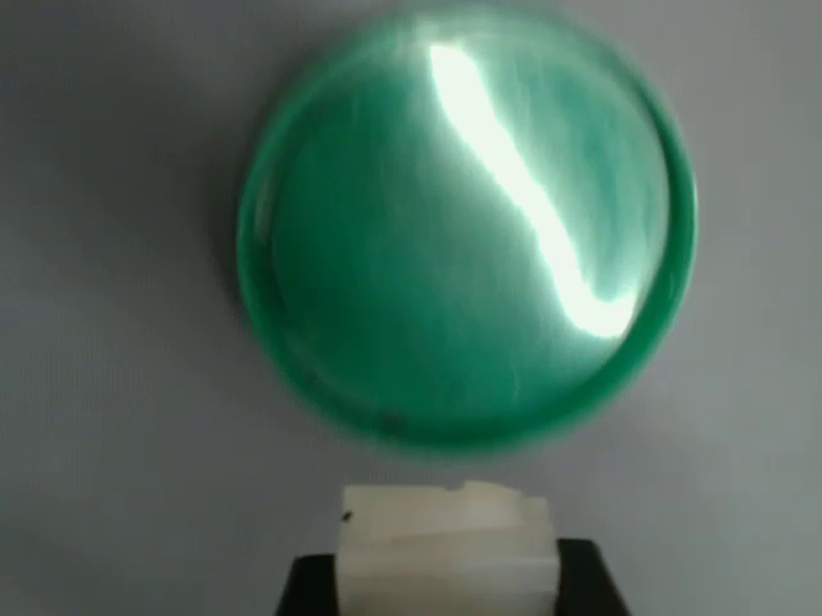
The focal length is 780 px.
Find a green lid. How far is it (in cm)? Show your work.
Location: (464, 231)
Endpoints: (242, 192), (688, 266)
Size in pixels = √((688 - 242)² + (266 - 192)²) = 452 px
Actual size ≈ 9.0 cm
Depth = focal length · actual size / size in pixels = 780 · 9.0 / 452 = 15.5 cm
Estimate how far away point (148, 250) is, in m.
0.15
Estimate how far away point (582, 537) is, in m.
0.19
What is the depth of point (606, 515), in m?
0.19
